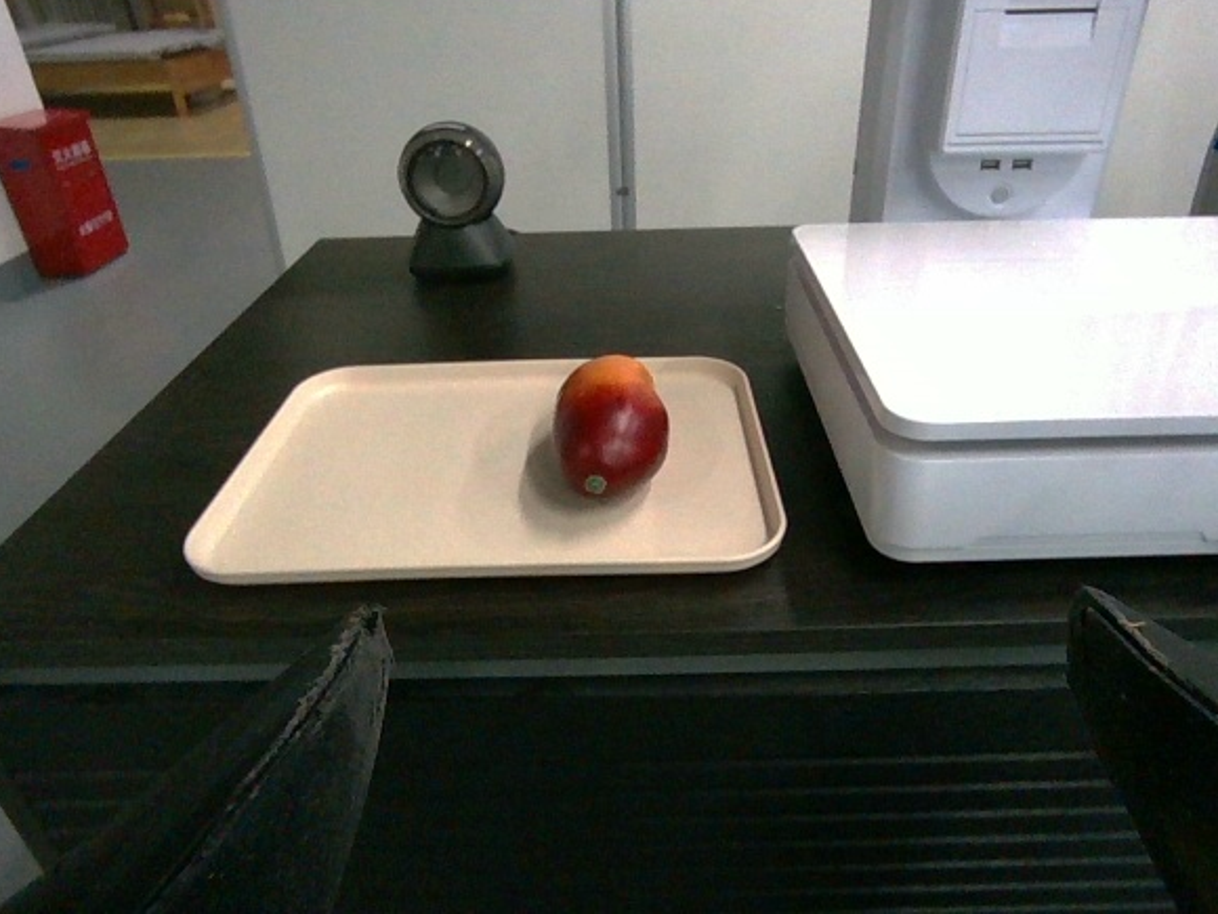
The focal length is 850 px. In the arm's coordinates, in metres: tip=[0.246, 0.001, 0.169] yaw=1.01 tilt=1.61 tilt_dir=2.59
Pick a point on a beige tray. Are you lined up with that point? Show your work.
Beige tray: at (379, 484)
Spot straight below the gripper: below the picture
Offset right in the picture ≈ -0.164 m
Offset up in the picture ≈ 0.333 m
Picture right, in the arm's axes = (cos(yaw), sin(yaw)) = (cos(1.01), sin(1.01)) = (0.532, 0.847)
Picture up, in the arm's axes = (-sin(yaw), cos(yaw)) = (-0.847, 0.532)
Move = offset right × picture right + offset up × picture up = -0.164 × (0.532, 0.847) + 0.333 × (-0.847, 0.532) = (-0.369, 0.038) m
New position = tip + move = (0.246, 0.001) + (-0.369, 0.038) = (-0.123, 0.039) m
Length of the move = √((-0.369)² + 0.038²) = 0.371 m
Lined up (within 0.02 m)? 0.371 ≥ 0.02, so no
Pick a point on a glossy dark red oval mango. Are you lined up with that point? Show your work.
Glossy dark red oval mango: at (612, 425)
Spot straight below the gripper: below the picture
Offset right in the picture ≈ -0.028 m
Offset up in the picture ≈ 0.312 m
Picture right, in the arm's axes = (cos(yaw), sin(yaw)) = (cos(1.01), sin(1.01)) = (0.532, 0.847)
Picture up, in the arm's axes = (-sin(yaw), cos(yaw)) = (-0.847, 0.532)
Move = offset right × picture right + offset up × picture up = -0.028 × (0.532, 0.847) + 0.312 × (-0.847, 0.532) = (-0.279, 0.142) m
New position = tip + move = (0.246, 0.001) + (-0.279, 0.142) = (-0.033, 0.143) m
Length of the move = √((-0.279)² + 0.142²) = 0.313 m
Lined up (within 0.02 m)? 0.313 ≥ 0.02, so no
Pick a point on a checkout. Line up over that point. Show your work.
Checkout: at (127, 555)
Spot straight below the gripper: below the picture
Offset right in the picture ≈ -0.282 m
Offset up in the picture ≈ 0.275 m
Picture right, in the arm's axes = (cos(yaw), sin(yaw)) = (cos(1.01), sin(1.01)) = (0.532, 0.847)
Picture up, in the arm's axes = (-sin(yaw), cos(yaw)) = (-0.847, 0.532)
Move = offset right × picture right + offset up × picture up = -0.282 × (0.532, 0.847) + 0.275 × (-0.847, 0.532) = (-0.383, -0.093) m
New position = tip + move = (0.246, 0.001) + (-0.383, -0.093) = (-0.137, -0.092) m
Length of the move = √((-0.383)² + (-0.093)²) = 0.394 m
Lined up to begin with (within 0.02 m)? 0.394 ≥ 0.02, so no
